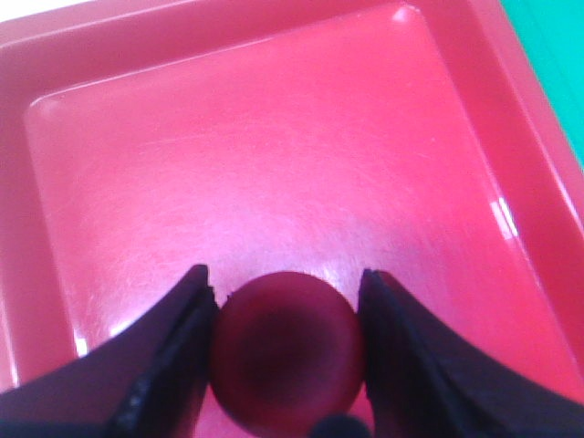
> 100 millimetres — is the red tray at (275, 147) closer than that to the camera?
no
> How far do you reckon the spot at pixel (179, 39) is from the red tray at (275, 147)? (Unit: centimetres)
7.2 centimetres
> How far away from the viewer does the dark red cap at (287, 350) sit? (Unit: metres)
Close to 0.119 metres.
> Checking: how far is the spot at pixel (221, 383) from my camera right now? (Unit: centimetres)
Approximately 11.8 centimetres.
